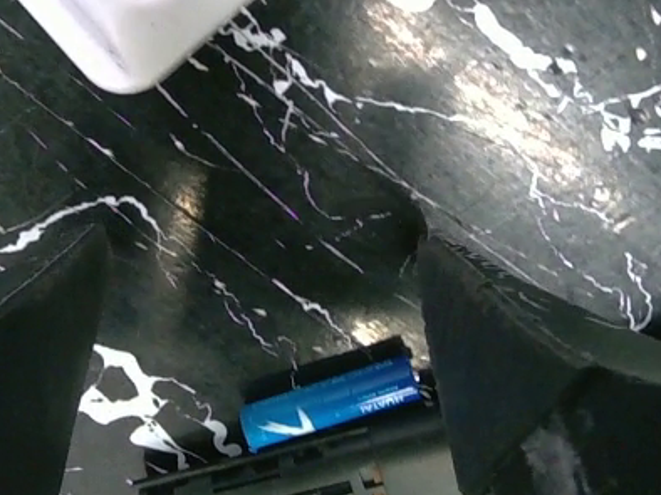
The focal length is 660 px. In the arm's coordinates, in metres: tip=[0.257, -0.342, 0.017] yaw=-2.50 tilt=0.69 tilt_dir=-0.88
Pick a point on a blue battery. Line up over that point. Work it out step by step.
Blue battery: at (386, 385)
Going straight down, the gripper lands at: (260, 238)
Gap right in the picture ≈ 0.030 m
Gap up in the picture ≈ -0.034 m
Picture right, in the arm's axes = (cos(yaw), sin(yaw)) = (cos(-2.50), sin(-2.50)) = (-0.801, -0.598)
Picture up, in the arm's axes = (-sin(yaw), cos(yaw)) = (0.598, -0.801)
Move = gap right × picture right + gap up × picture up = 0.030 × (-0.801, -0.598) + (-0.034) × (0.598, -0.801) = (-0.044, 0.009) m
New position = tip + move = (0.257, -0.342) + (-0.044, 0.009) = (0.213, -0.333) m
Length of the move = √((-0.044)² + 0.009²) = 0.045 m
Lined up before moving (within 0.02 m)? 0.045 ≥ 0.02, so no
